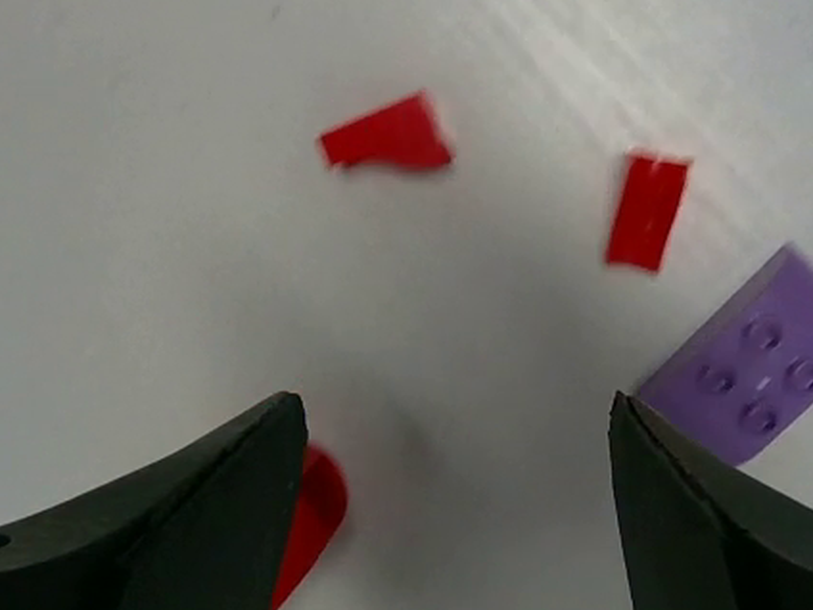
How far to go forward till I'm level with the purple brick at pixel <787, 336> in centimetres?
4.1 cm
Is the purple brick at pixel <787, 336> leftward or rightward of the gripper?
Right
